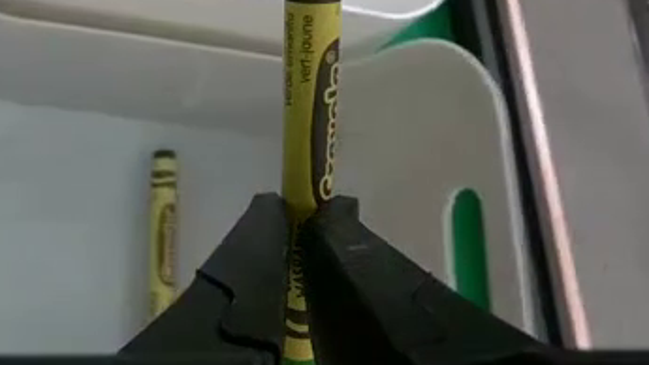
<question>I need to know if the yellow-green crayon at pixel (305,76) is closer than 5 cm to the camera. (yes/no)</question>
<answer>No</answer>
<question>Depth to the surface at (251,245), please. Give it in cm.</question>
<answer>8.5 cm from the camera.</answer>
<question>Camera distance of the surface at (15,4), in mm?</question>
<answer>166 mm from the camera.</answer>
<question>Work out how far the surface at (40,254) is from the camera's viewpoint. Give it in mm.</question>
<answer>Looks like 202 mm.</answer>
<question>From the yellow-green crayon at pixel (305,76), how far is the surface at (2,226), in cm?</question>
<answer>About 15.6 cm.</answer>
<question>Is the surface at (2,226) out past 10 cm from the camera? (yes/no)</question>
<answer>Yes</answer>
